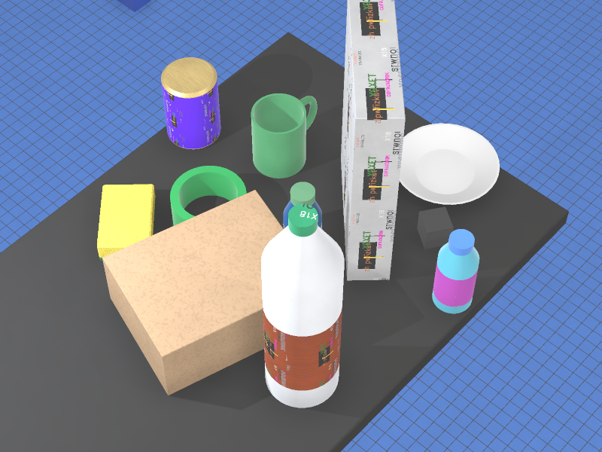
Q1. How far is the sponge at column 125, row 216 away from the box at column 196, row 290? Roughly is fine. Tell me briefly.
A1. Looks like 0.2 metres.

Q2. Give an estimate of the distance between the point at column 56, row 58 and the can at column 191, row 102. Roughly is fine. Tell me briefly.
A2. That's roughly 1.6 metres.

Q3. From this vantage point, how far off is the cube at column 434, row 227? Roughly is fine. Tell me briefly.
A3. It's roughly 1.6 metres from the lens.

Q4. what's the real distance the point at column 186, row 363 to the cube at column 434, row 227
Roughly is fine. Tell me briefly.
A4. ~0.4 metres

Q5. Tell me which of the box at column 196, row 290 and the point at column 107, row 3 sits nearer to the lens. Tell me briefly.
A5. That would be the box at column 196, row 290.

